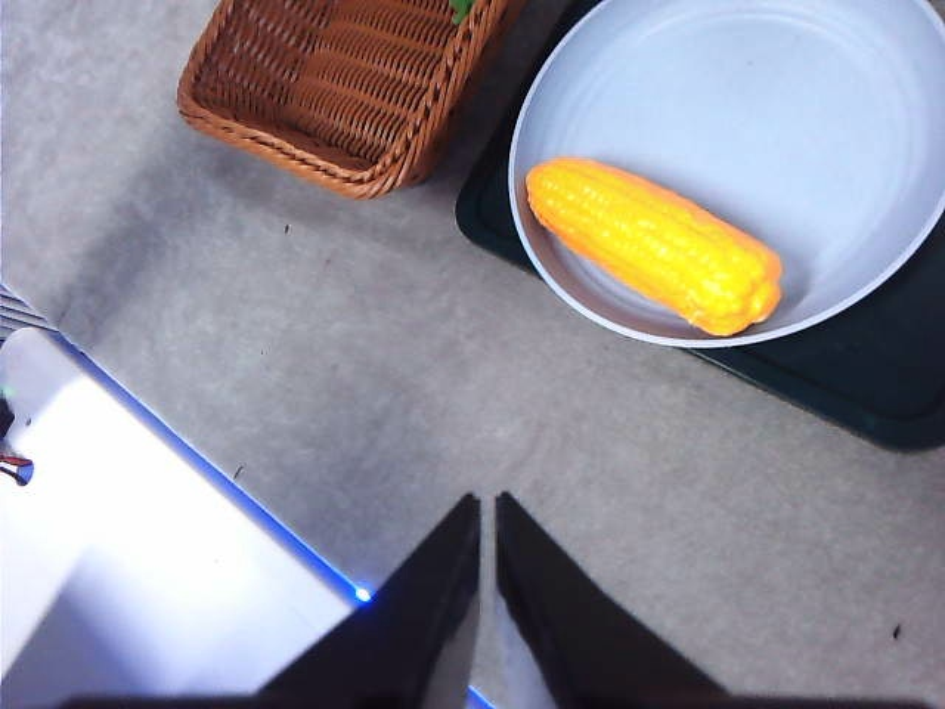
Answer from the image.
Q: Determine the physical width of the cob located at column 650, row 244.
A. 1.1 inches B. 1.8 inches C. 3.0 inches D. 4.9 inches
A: B.
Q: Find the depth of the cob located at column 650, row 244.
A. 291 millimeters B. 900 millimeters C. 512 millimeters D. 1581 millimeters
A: A.
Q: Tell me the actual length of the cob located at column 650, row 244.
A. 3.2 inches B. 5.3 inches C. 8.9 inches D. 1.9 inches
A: B.
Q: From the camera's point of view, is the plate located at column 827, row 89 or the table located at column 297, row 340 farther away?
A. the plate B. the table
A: B.
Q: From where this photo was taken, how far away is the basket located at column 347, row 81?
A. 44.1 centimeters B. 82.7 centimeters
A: A.
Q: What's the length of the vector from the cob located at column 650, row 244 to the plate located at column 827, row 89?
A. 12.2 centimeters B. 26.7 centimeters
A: A.
